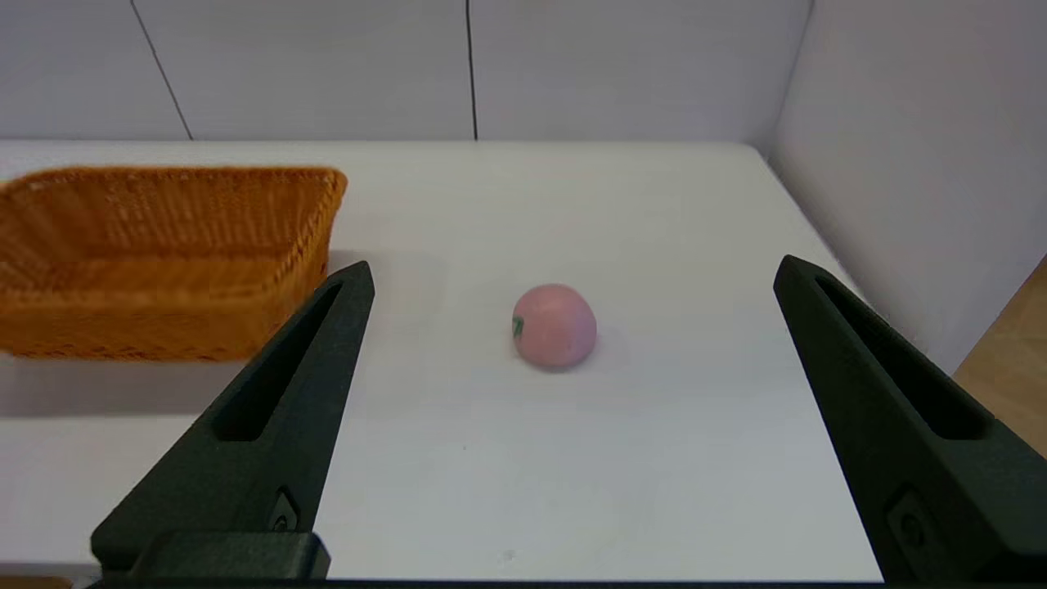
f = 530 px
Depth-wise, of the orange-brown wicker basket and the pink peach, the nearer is the pink peach.
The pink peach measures 5.8 centimeters across.
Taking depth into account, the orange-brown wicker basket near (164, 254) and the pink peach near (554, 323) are 38.4 centimeters apart.
